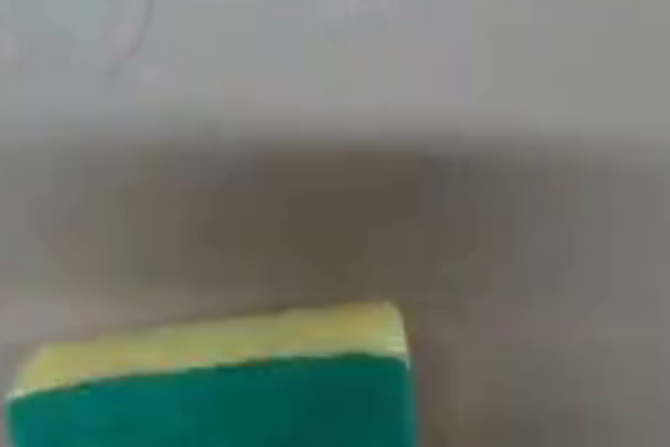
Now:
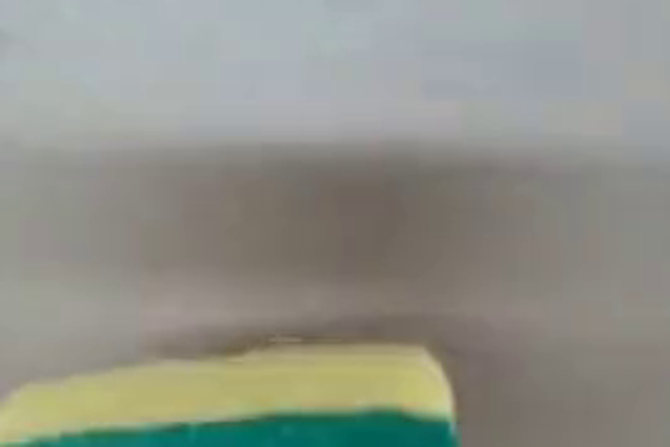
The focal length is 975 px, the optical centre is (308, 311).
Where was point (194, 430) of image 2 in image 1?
moved
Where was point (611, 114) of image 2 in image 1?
out of view
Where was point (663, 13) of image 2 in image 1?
out of view
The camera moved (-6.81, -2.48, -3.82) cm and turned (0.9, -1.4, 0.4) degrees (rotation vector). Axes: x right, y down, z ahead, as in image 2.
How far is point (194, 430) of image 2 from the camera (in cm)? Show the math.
Same point in image 1: it moved, so can't triangulate
Depth by eye ≈ 12.2 cm
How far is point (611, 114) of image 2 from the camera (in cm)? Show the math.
Same point in image 1: out of view, so can't triangulate
Depth by eye ≈ 20.5 cm
